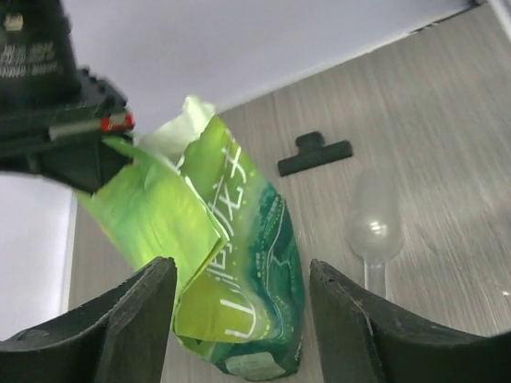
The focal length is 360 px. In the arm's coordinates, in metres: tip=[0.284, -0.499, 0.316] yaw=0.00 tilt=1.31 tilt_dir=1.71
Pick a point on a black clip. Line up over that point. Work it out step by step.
Black clip: at (314, 154)
Spot straight below the gripper: (369, 335)
Offset right in the picture ≈ -0.040 m
Offset up in the picture ≈ 0.231 m
Picture right, in the arm's axes = (cos(yaw), sin(yaw)) = (cos(0.00), sin(0.00)) = (1.000, 0.000)
Picture up, in the arm's axes = (-sin(yaw), cos(yaw)) = (0.000, 1.000)
Move = offset right × picture right + offset up × picture up = -0.040 × (1.000, 0.000) + 0.231 × (0.000, 1.000) = (-0.040, 0.231) m
New position = tip + move = (0.284, -0.499) + (-0.040, 0.231) = (0.244, -0.268) m
Distance to move = √((-0.040)² + 0.231²) = 0.234 m
Lined up before moving (within 0.02 m)? 0.234 ≥ 0.02, so no
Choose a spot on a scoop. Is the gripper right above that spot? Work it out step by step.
Scoop: at (375, 231)
Spot straight below the gripper: (369, 335)
Offset right in the picture ≈ 0.021 m
Offset up in the picture ≈ 0.116 m
Picture right, in the arm's axes = (cos(yaw), sin(yaw)) = (cos(0.00), sin(0.00)) = (1.000, 0.000)
Picture up, in the arm's axes = (-sin(yaw), cos(yaw)) = (0.000, 1.000)
Move = offset right × picture right + offset up × picture up = 0.021 × (1.000, 0.000) + 0.116 × (0.000, 1.000) = (0.021, 0.116) m
New position = tip + move = (0.284, -0.499) + (0.021, 0.116) = (0.305, -0.383) m
Distance to move = √(0.021² + 0.116²) = 0.118 m
Lined up (within 0.02 m)? 0.118 ≥ 0.02, so no
